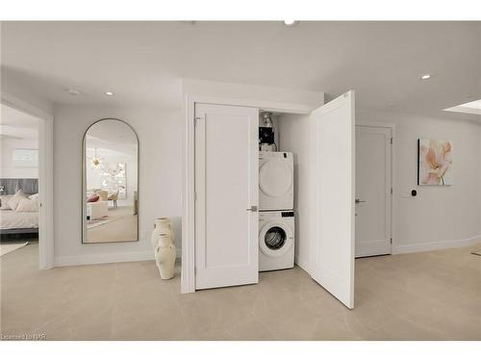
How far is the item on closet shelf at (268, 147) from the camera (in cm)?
353.5
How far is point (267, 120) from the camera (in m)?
3.66
